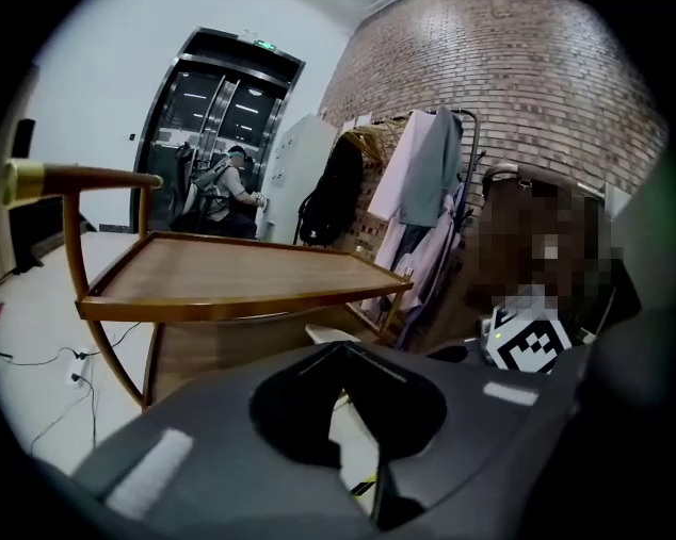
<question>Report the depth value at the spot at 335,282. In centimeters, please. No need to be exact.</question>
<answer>roughly 33 centimeters</answer>
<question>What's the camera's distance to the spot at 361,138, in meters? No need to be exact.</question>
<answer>roughly 0.89 meters</answer>
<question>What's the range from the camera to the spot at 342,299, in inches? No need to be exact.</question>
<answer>roughly 11 inches</answer>
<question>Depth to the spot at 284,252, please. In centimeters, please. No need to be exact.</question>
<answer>roughly 44 centimeters</answer>
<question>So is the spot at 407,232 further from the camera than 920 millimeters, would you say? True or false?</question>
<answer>false</answer>
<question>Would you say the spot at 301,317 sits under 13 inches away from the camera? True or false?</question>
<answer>false</answer>
